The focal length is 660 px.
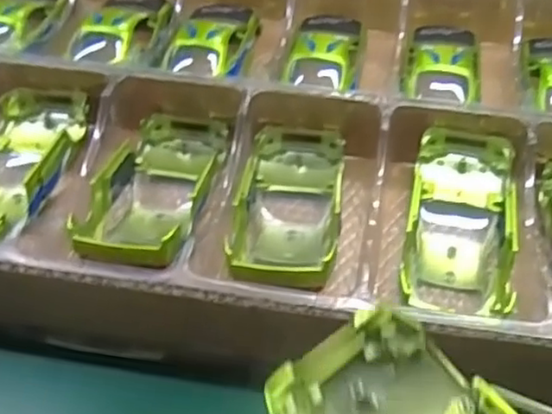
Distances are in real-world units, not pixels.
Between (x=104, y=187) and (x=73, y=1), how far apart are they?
0.694ft

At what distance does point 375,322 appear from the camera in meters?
0.207

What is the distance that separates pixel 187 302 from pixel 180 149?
139 mm

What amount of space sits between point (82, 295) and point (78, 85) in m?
0.168

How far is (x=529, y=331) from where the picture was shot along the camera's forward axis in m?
0.268

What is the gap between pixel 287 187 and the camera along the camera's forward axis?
391mm

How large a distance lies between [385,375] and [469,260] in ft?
0.517

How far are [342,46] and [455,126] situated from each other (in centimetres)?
10.2

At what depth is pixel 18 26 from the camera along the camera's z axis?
47.1cm

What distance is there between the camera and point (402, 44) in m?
0.454

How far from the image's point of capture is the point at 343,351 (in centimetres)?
20.8

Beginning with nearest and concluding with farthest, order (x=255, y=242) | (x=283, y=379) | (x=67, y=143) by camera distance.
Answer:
(x=283, y=379)
(x=255, y=242)
(x=67, y=143)

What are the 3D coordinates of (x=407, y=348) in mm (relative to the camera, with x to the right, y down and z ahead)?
(41, 44, 205)

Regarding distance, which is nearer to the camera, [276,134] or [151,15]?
[276,134]

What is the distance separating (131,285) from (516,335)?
165mm

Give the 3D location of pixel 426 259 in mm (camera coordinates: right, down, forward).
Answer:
(79, 28, 343)

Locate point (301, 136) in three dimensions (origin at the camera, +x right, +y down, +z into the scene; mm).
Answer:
(16, -43, 402)

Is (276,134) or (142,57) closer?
(276,134)

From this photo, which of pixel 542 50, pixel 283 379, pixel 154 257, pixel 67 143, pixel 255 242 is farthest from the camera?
pixel 542 50

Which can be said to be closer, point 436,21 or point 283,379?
point 283,379

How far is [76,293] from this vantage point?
0.990 feet

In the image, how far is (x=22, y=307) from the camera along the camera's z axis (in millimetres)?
309

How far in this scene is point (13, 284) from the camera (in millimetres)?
303
